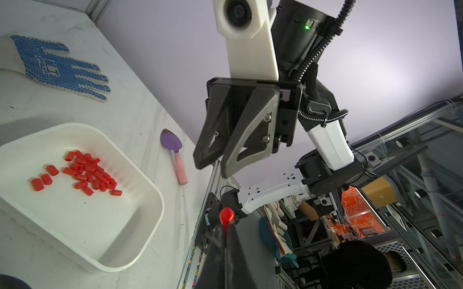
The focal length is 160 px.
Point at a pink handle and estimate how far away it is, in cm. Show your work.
Pixel: (179, 165)
Opposite edges: (175, 153), (184, 184)
Apparent size = √((184 − 175)² + (184 − 153)²) = 32 px
Real size ≈ 10.5 cm
Distance = focal length × real size / apparent size = 160 × 10.5 / 32 = 52.5 cm
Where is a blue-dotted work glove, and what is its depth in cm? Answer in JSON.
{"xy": [79, 74], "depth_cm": 42.2}
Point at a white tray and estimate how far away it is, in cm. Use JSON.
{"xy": [100, 228], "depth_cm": 30.9}
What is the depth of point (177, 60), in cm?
64.7
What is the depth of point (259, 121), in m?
0.14
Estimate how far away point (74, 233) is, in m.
0.28
